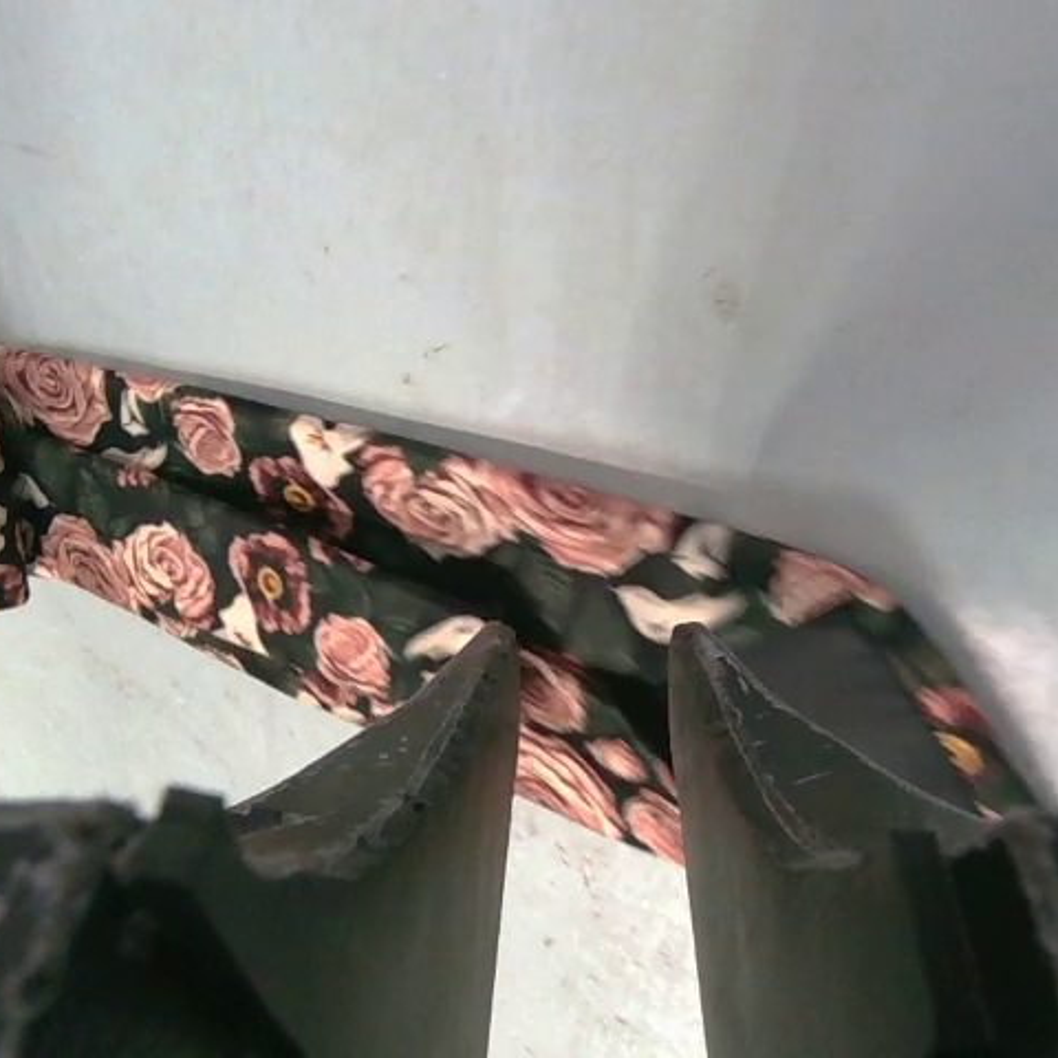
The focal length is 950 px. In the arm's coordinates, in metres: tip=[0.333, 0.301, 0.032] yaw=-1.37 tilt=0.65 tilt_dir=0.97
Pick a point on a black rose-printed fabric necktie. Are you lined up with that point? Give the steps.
Black rose-printed fabric necktie: at (316, 545)
Going straight down, the gripper lands at: (636, 598)
Error right in the image ≈ -0.070 m
Error up in the image ≈ -0.003 m
Image right, in the arm's axes = (cos(yaw), sin(yaw)) = (cos(-1.37), sin(-1.37)) = (0.199, -0.980)
Image up, in the arm's axes = (-sin(yaw), cos(yaw)) = (0.980, 0.199)
Move = error right × image right + error up × image up = -0.070 × (0.199, -0.980) + (-0.003) × (0.980, 0.199) = (-0.017, 0.068) m
Target = tip + move = (0.333, 0.301) + (-0.017, 0.068) = (0.316, 0.369) m
Length of the move = √((-0.017)² + 0.068²) = 0.070 m
Lined up (within 0.02 m)? 0.070 ≥ 0.02, so no
